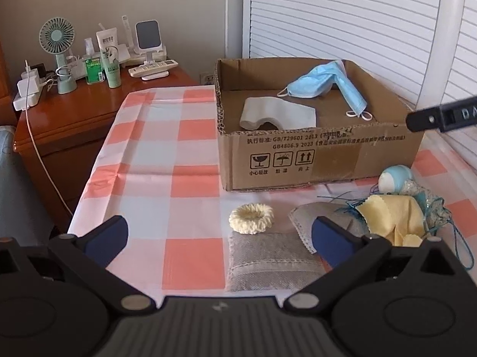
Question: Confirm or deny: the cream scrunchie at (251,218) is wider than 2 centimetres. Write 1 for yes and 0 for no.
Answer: 1

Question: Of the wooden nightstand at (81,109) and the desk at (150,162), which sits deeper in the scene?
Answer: wooden nightstand

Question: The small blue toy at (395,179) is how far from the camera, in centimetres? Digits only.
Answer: 27.1

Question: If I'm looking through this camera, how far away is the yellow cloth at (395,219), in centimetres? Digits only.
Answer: 23.3

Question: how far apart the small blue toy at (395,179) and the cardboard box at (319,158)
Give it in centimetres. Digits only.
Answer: 9.3

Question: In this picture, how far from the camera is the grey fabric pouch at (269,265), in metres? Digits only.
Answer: 0.225

